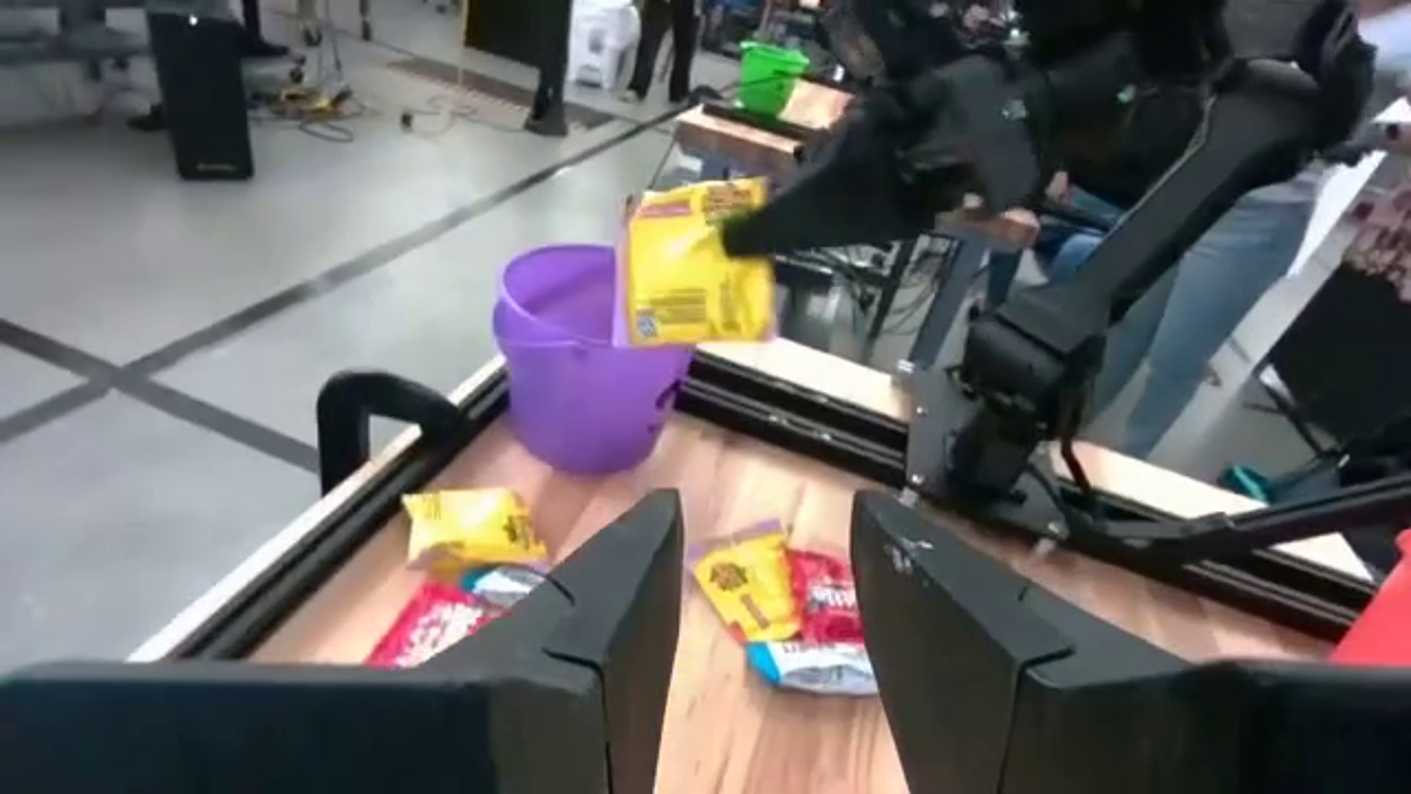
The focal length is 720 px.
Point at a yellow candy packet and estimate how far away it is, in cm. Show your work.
Position in the image: (693, 294)
Opposite edges: (688, 186), (696, 342)
Apparent span = sqrt((696 - 688)**2 + (342 - 186)**2) = 156 px
Real span ~ 7.2 cm
Depth = focal length * real span / apparent span = 720 * 7.2 / 156 = 33.2 cm
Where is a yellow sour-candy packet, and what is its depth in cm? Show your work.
Position in the image: (737, 561)
Opposite edges: (706, 593), (789, 577)
Apparent span = sqrt((789 - 706)**2 + (593 - 577)**2) = 85 px
Real span ~ 5.4 cm
Depth = focal length * real span / apparent span = 720 * 5.4 / 85 = 45.7 cm
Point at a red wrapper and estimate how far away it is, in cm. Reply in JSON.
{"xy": [444, 616], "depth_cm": 37.0}
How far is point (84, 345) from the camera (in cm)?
178.3
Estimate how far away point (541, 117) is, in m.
4.093
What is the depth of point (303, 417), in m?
1.750
